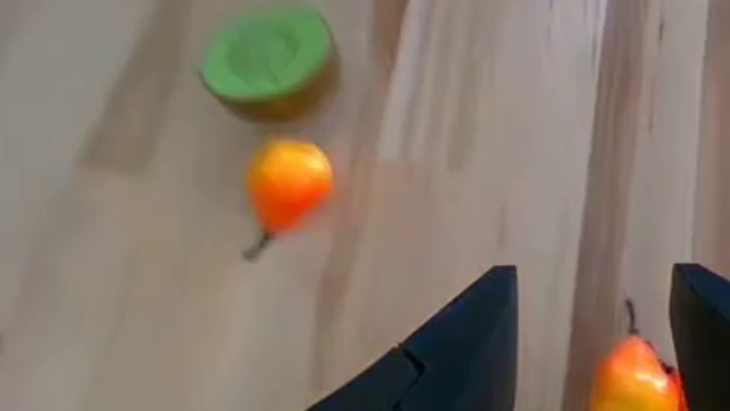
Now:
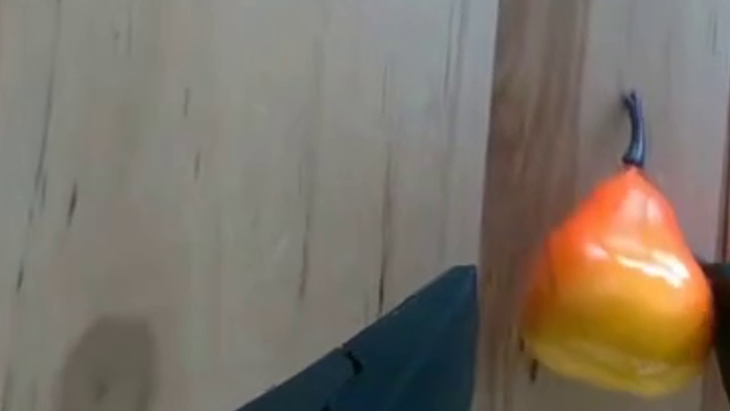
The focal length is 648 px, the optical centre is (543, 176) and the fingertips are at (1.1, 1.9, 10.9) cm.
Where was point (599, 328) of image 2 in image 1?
out of view
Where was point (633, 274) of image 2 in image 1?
[637, 386]
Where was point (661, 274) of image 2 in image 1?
[649, 388]
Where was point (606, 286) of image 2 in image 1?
[625, 394]
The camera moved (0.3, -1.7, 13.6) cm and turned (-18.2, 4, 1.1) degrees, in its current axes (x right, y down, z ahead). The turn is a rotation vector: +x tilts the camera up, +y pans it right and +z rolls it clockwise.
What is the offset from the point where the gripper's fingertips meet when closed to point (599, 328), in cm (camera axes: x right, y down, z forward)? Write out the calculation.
In image 1: out of view, so can't triangulate
Estimated depth ≈ 9.2 cm
Right of the camera = (x - centre x) × depth / focal length = (599 - 543) × 9.2 / 648 = 0.8 cm
Down from the camera = (y - centre y) × depth / focal length = (328 - 176) × 9.2 / 648 = 2.2 cm
From the fingertips = (right, down, depth) - fingertips = (0.8, 2.2, 9.2) - (1.1, 1.9, 10.9) = (-0.3, 0.3, -1.7) cm
Between the fingers? yes
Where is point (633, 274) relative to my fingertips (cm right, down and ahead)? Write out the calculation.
In image 1: (637, 386)
Lens distortion: small
With the camera's turn undone = (637, 386) rotated by (18.2, -4, -1.1) degrees = (589, 171)
Parallax in y = 171 - 274 = -103 px
Pixels from centre = 171 - 176 = -5 px
Depth = (focal length × move down - pixels from centre × move ahead) / parallax = (648 × (-1.7) - (-5) × 13.6) / (-103) = (-1101.6 - (-68)) / (-103) = -1033.6 / (-103) = 10.0 cm
Right of the camera = (x - centre x) × depth / focal length = (633 - 543) × 10.0 / 648 = 1.4 cm
Down from the camera = (y - centre y) × depth / focal length = (274 - 176) × 10.0 / 648 = 1.5 cm
From the fingertips = (right, down, depth) - fingertips = (1.4, 1.5, 10.0) - (1.1, 1.9, 10.9) = (0.3, -0.4, -0.9) cm
Between the fingers? yes
